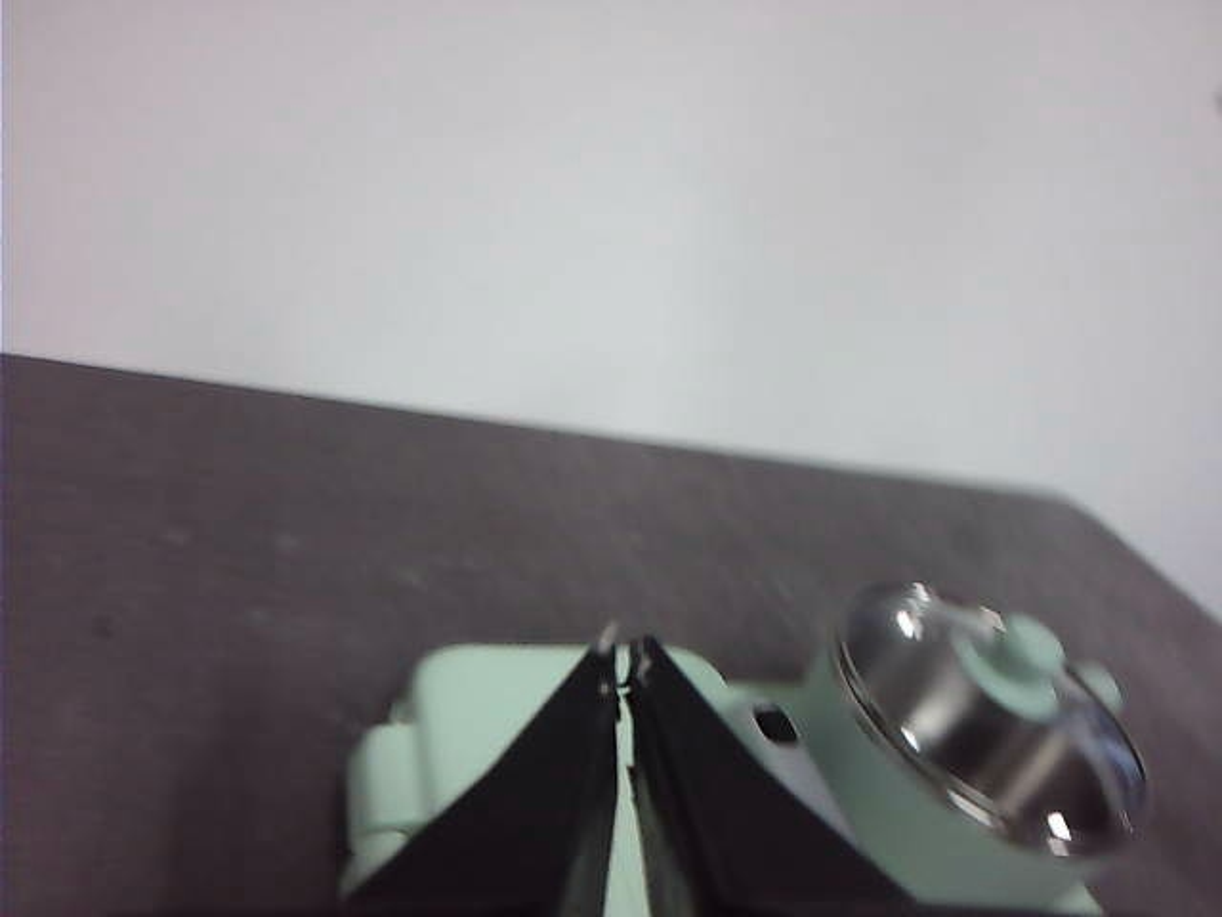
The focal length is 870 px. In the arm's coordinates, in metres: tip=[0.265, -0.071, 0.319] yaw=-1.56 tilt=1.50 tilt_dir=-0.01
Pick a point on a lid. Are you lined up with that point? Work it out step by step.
Lid: at (944, 715)
Where the gripper would land if lowered vertically: below the image
Offset right in the image ≈ 0.226 m
Offset up in the image ≈ 0.246 m
Image right, in the arm's axes = (cos(yaw), sin(yaw)) = (cos(-1.56), sin(-1.56)) = (0.011, -1.000)
Image up, in the arm's axes = (-sin(yaw), cos(yaw)) = (1.000, 0.011)
Move = offset right · image right + offset up · image up = 0.226 · (0.011, -1.000) + 0.246 · (1.000, 0.011) = (0.248, -0.223) m
Goal = tip + move = (0.265, -0.071) + (0.248, -0.223) = (0.513, -0.294) m
Length of the move = √(0.248² + (-0.223)²) = 0.334 m
Lined up (within 0.02 m)? 0.334 ≥ 0.02, so no
